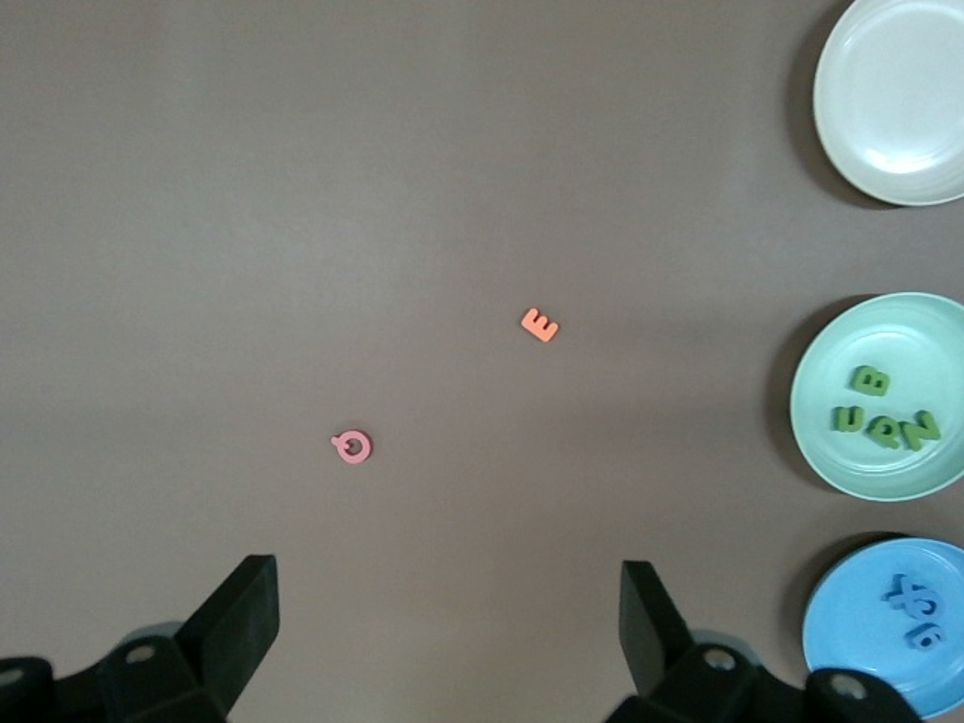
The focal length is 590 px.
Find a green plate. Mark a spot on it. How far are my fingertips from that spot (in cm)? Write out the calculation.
Where the fingertips would meet: at (450, 588), depth ≈ 16.4 cm
Green plate: at (821, 362), depth ≈ 55.2 cm
Ahead = object depth - fingertip depth = 55.2 - 16.4 = 38.8 cm
Right of the fingertips ≈ 32.9 cm
Down from the fingertips ≈ -6.8 cm
Distance = √(ahead² + right² + down²) = √(38.8² + 32.9² + (-6.8)²) = 51.3 cm
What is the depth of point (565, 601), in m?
0.598
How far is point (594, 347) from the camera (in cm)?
56.0
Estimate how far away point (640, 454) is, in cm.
57.5
